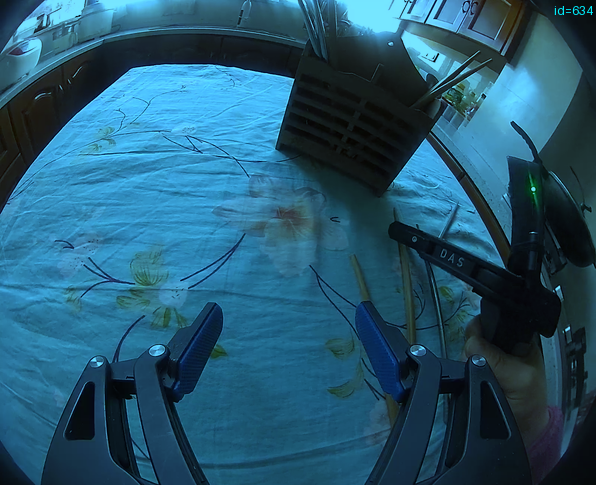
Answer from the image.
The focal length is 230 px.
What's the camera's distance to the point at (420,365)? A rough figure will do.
Approx. 6cm.
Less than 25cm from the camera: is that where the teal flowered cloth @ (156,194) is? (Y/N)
Y.
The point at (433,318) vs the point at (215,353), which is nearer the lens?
The point at (215,353).
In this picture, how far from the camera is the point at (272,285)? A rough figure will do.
Approx. 16cm.
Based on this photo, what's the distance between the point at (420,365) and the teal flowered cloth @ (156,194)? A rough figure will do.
Approx. 21cm.
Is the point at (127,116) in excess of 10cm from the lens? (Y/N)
Y.
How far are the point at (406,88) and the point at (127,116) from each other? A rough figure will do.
Approx. 35cm.
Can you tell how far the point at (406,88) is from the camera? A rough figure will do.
Approx. 19cm.
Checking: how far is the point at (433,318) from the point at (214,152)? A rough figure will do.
Approx. 28cm.
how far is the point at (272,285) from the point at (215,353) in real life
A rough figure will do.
Approx. 6cm.
